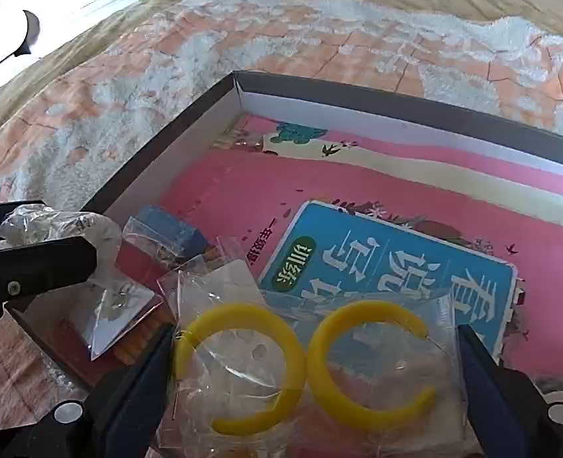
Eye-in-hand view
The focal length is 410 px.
depth diff pixel column 226, row 6 - pixel column 113, row 336: 0.367 m
pixel column 505, row 315 distance from viewpoint: 0.168 m
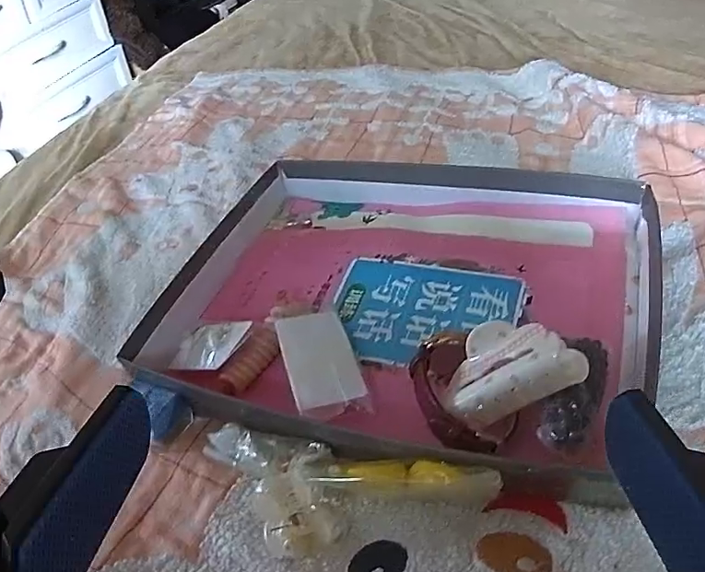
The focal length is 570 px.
pixel column 131, row 169 distance from viewpoint: 0.610 m
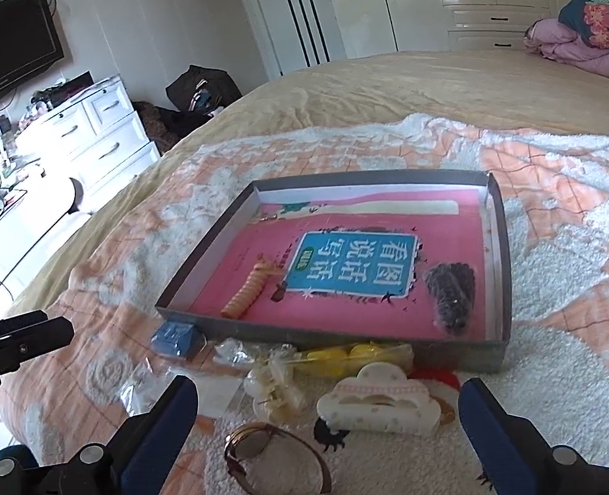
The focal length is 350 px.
pixel column 415, row 220 distance from viewpoint: 0.362 m
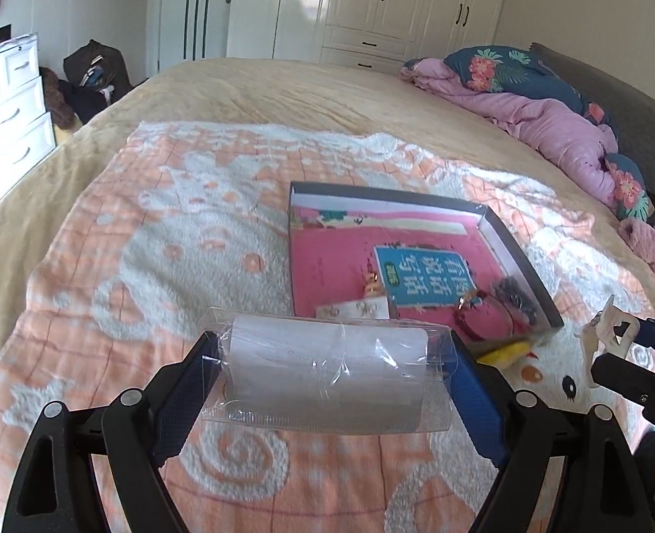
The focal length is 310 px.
pixel column 238, row 332 distance from viewpoint: 0.098 m
